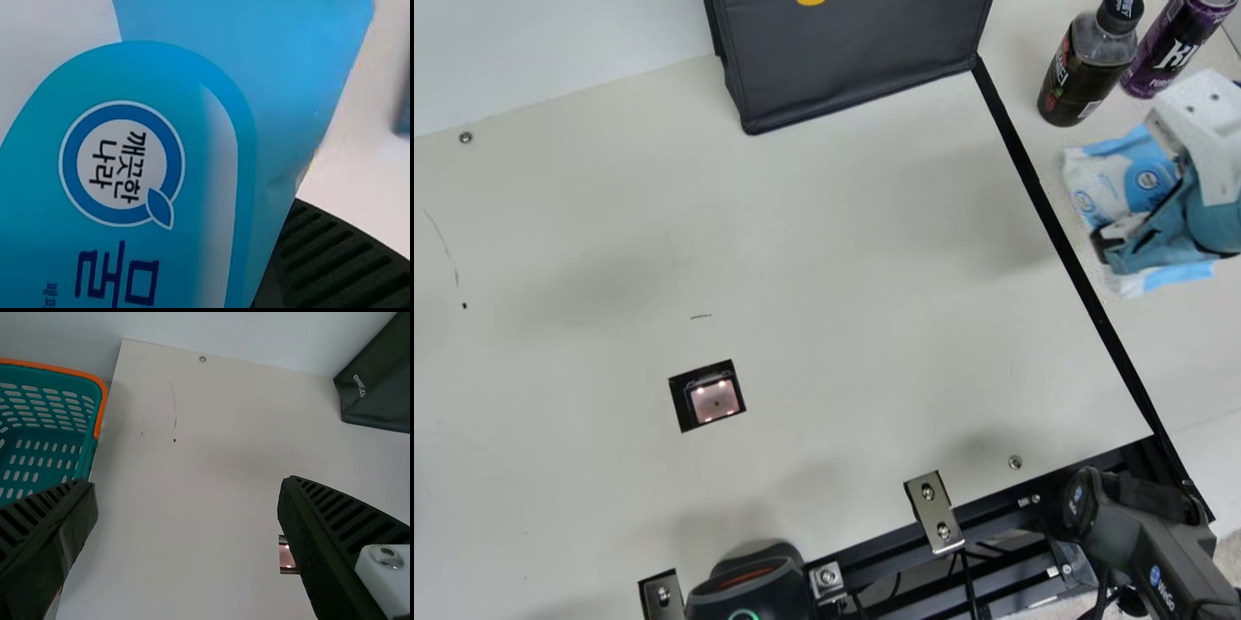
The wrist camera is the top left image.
distance from the point at (370, 174) to the wet wipes pack seen at (121, 243) = 246 mm
the point at (92, 283) camera distance = 75 mm
the wet wipes pack seen at (121, 243) depth value = 75 mm
proximity winner the point at (128, 177) vs the point at (370, 174) = the point at (128, 177)
camera-to-point at (80, 149) distance = 73 mm
